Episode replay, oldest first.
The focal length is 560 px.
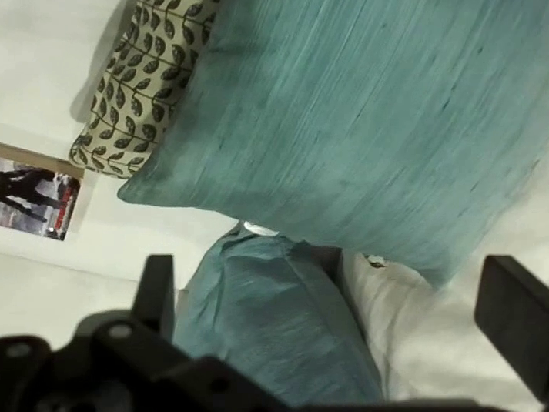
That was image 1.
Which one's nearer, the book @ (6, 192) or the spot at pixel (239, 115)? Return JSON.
{"value": "spot at pixel (239, 115)"}
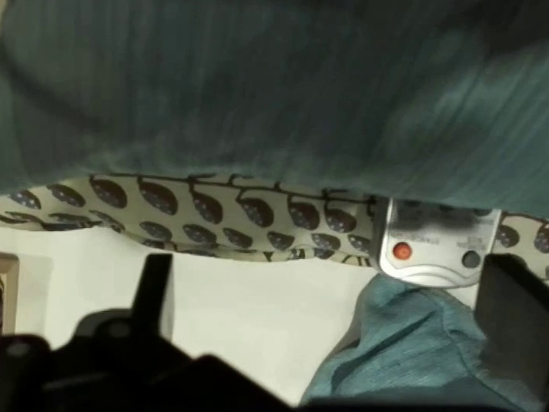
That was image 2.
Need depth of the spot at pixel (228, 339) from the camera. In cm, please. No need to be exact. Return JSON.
{"value_cm": 39}
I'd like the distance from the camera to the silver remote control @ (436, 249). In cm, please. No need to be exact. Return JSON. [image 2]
{"value_cm": 23}
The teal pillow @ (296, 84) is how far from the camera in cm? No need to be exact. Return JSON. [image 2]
{"value_cm": 12}
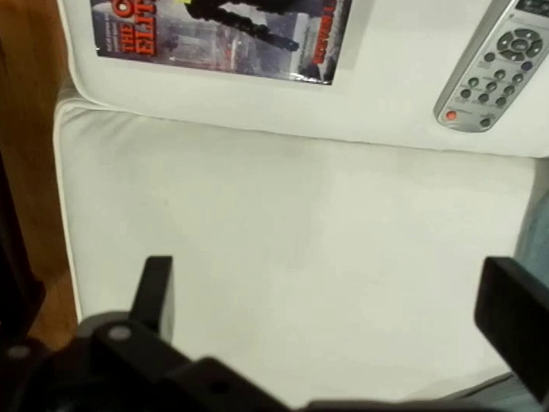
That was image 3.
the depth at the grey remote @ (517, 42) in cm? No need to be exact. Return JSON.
{"value_cm": 40}
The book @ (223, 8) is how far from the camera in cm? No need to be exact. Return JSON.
{"value_cm": 37}
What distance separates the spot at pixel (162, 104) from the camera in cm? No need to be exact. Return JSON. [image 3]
{"value_cm": 48}
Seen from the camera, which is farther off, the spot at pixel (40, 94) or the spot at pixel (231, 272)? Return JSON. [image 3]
{"value": "spot at pixel (40, 94)"}
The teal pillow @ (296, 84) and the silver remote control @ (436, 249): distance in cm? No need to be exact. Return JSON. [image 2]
{"value_cm": 13}
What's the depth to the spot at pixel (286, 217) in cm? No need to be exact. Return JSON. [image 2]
{"value_cm": 26}
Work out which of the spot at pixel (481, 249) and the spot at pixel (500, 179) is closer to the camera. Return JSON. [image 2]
{"value": "spot at pixel (500, 179)"}
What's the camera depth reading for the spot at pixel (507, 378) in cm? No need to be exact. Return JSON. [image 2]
{"value_cm": 38}
